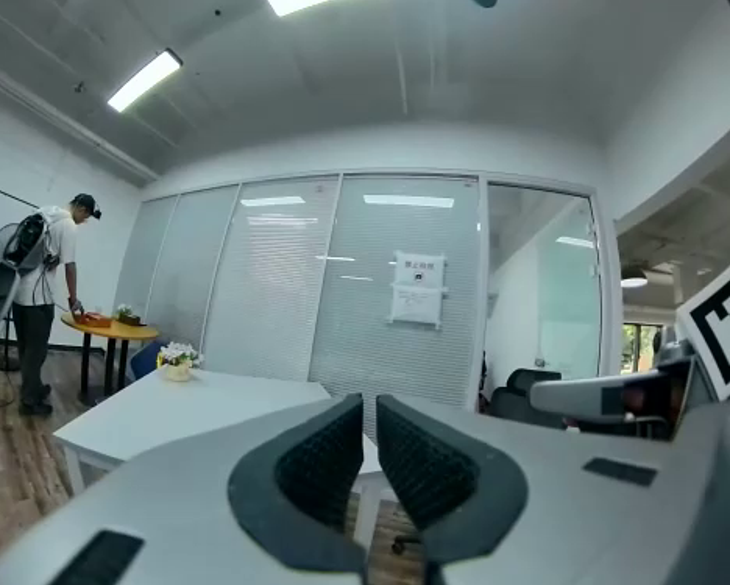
Tell me the distance between the camera and the flower pot at pixel (177, 364).
around 1.04 metres
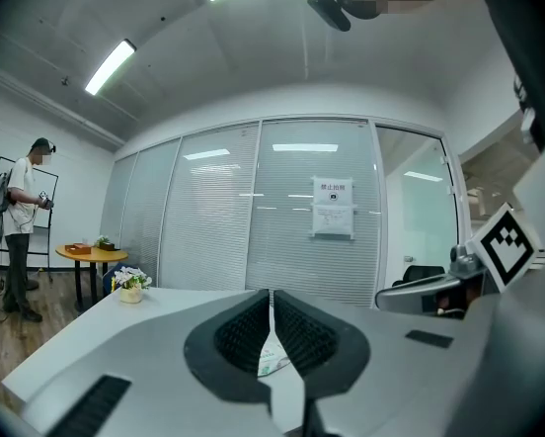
Tell me the distance between the camera and the paper notice at pixel (333, 200).
around 1.19 metres
